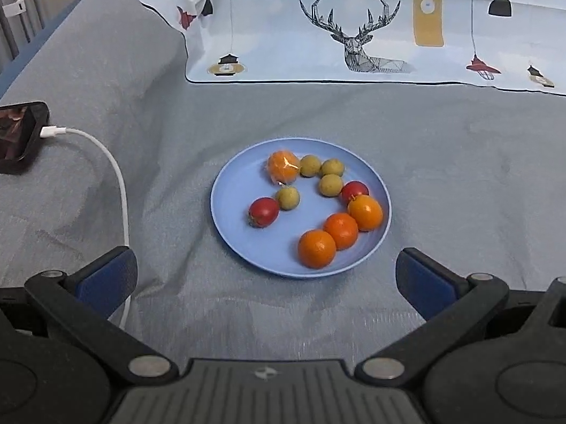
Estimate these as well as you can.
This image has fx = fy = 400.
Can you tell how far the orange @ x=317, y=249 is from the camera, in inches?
Approximately 14.4 in.

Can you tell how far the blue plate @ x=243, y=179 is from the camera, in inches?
Approximately 18.1 in.

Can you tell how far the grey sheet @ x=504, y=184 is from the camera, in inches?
Approximately 18.1 in.

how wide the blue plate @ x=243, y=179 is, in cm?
Around 19.5 cm, I'd say.

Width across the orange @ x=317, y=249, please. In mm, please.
roughly 37 mm

